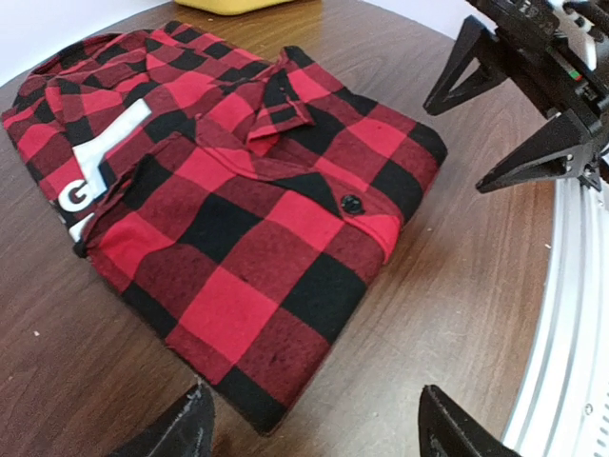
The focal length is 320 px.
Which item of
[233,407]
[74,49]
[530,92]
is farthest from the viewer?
[74,49]

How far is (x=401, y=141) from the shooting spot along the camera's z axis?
0.24 m

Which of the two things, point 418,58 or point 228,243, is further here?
point 418,58

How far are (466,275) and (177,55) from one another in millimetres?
374

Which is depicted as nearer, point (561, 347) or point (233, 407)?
point (233, 407)

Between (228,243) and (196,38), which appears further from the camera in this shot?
(196,38)

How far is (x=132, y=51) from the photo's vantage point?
0.31 m

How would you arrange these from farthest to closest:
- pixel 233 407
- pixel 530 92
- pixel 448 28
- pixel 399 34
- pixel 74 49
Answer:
1. pixel 448 28
2. pixel 399 34
3. pixel 74 49
4. pixel 530 92
5. pixel 233 407

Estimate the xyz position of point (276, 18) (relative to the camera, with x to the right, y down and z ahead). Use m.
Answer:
(-0.057, -0.347, 0.424)

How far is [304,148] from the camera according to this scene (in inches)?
8.61

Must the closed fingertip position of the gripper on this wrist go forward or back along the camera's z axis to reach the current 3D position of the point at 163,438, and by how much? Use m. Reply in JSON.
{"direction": "back", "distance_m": 0.033}

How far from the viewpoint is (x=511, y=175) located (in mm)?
168

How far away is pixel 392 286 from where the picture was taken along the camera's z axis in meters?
0.21

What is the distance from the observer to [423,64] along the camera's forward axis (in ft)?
1.31

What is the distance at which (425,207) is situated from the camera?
24.8 centimetres

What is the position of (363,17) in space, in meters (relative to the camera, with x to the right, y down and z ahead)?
(0.090, -0.393, 0.474)

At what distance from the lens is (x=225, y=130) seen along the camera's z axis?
213 mm

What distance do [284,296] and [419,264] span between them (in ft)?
0.35

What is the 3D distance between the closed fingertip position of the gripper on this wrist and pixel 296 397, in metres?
0.07

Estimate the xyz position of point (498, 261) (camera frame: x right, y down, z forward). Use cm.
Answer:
(15.0, 1.9, 22.9)

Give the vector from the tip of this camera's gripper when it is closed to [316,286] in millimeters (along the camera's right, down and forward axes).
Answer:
(1, -28, 73)

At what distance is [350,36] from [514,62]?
12.07 inches

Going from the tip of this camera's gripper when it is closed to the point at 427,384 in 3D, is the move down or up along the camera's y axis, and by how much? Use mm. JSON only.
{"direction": "down", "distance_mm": 36}

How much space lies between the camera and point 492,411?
0.545 ft

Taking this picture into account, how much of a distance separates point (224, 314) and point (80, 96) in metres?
0.27

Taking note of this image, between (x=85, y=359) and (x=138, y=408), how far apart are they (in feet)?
0.15

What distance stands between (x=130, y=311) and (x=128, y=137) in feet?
0.46
